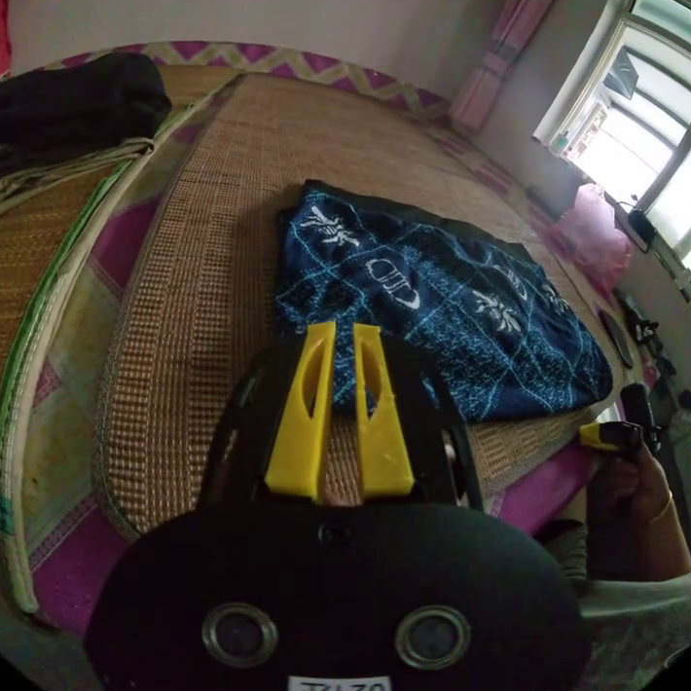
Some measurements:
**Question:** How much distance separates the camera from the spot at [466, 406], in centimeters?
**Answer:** 32.2

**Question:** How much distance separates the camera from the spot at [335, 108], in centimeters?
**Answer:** 98.8

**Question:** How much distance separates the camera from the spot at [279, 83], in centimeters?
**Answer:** 110.5

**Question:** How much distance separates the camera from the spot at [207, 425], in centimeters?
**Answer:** 23.0

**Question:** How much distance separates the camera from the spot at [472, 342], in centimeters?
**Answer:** 36.9

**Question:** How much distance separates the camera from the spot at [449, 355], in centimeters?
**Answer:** 34.7

